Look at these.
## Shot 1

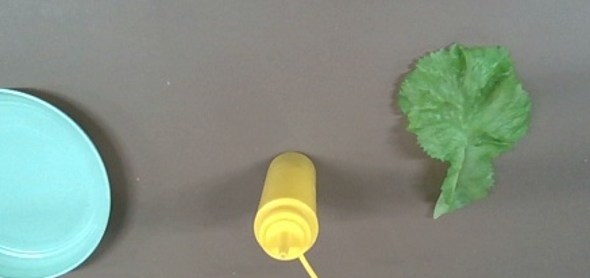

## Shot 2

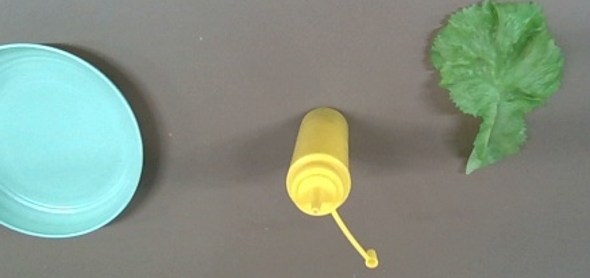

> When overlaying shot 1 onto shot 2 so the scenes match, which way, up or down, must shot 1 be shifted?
up
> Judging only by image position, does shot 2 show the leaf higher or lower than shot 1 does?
higher
